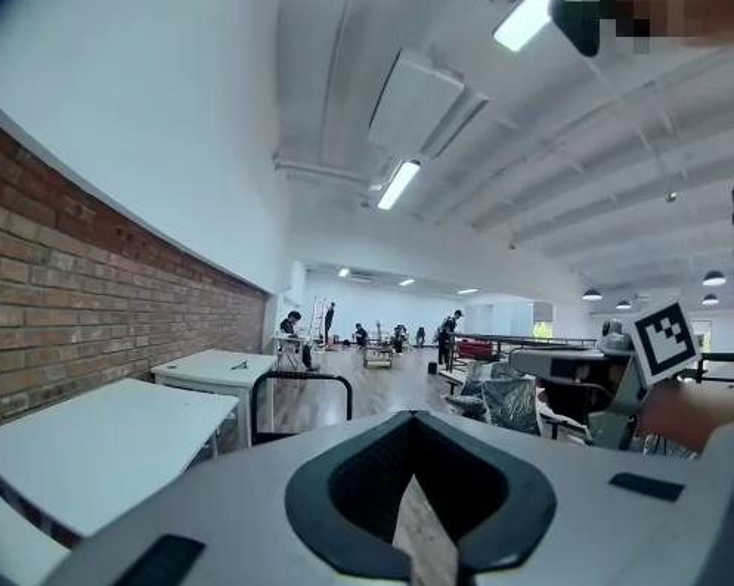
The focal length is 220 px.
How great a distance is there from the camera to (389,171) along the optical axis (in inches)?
95.42

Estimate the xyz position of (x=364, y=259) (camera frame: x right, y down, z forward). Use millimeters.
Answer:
(-60, -628, 4100)

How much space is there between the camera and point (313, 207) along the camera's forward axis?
3.983 m

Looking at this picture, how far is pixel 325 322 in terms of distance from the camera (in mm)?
5233

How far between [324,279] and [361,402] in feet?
10.717

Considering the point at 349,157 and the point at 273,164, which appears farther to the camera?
the point at 349,157

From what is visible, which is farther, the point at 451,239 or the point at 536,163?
the point at 451,239

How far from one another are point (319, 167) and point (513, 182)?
2.790 meters

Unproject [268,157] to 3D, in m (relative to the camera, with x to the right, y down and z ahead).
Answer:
(-1.063, -1.403, 2.097)

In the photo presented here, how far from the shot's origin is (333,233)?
403.0 cm

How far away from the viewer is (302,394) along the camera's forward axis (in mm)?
2939

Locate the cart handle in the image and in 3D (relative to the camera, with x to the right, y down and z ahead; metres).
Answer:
[303,377], at (-0.335, 0.427, 1.100)

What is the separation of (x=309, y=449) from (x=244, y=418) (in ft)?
4.311

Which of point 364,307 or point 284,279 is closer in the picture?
point 284,279

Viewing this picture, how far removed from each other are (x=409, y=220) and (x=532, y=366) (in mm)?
4465

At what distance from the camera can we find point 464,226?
14.713 ft

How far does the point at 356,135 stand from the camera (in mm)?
2402

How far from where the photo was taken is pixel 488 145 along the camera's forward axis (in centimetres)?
223.3
